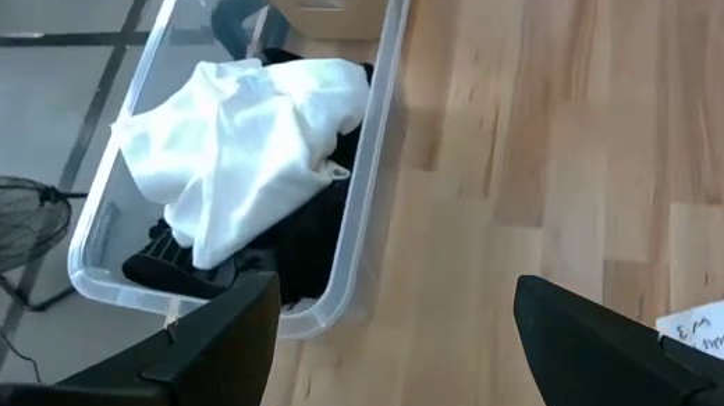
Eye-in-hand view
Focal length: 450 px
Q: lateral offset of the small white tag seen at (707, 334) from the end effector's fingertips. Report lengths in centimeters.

Something like 22.2 centimeters to the right.

